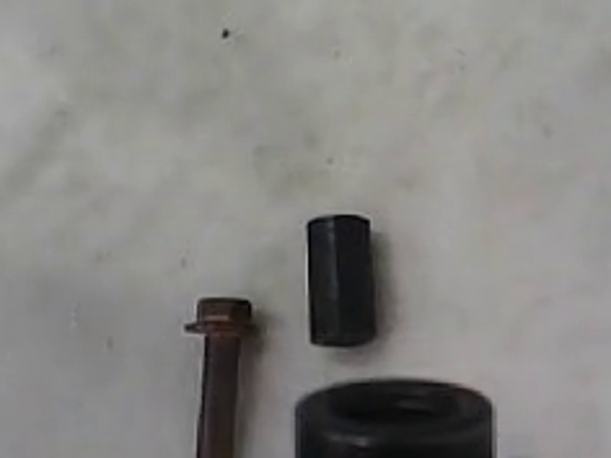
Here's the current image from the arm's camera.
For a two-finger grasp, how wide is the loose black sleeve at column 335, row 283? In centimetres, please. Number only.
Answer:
1.9
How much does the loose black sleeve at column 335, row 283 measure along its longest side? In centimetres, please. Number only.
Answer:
3.6
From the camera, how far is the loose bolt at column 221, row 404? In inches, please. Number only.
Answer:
14.2
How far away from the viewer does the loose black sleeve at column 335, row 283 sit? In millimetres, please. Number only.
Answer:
350
